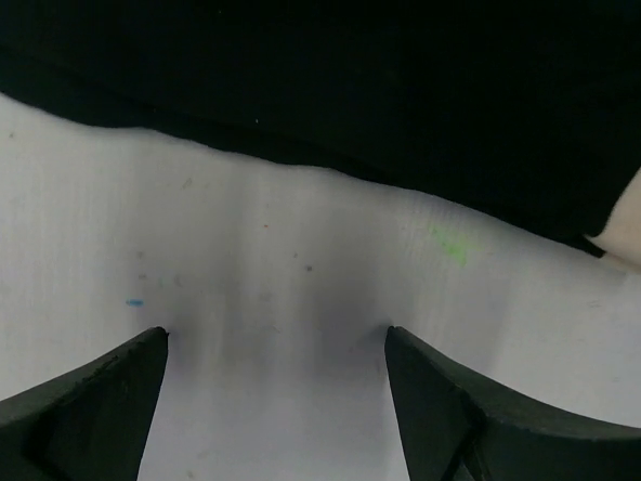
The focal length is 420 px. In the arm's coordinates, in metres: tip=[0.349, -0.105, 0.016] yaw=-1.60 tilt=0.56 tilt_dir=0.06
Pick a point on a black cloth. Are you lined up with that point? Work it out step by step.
Black cloth: at (495, 107)
Where the gripper would land: (280, 324)
Offset right in the image ≈ 0.063 m
Offset up in the image ≈ 0.075 m
Image right, in the arm's axes = (cos(yaw), sin(yaw)) = (cos(-1.60), sin(-1.60)) = (-0.029, -1.000)
Image up, in the arm's axes = (-sin(yaw), cos(yaw)) = (1.000, -0.029)
Move = offset right * image right + offset up * image up = 0.063 * (-0.029, -1.000) + 0.075 * (1.000, -0.029) = (0.073, -0.065) m
Target = tip + move = (0.349, -0.105) + (0.073, -0.065) = (0.422, -0.170) m
Length of the move = sqrt(0.073^2 + (-0.065)^2) = 0.098 m
Lined up (within 0.02 m)? 0.098 >= 0.02, so no
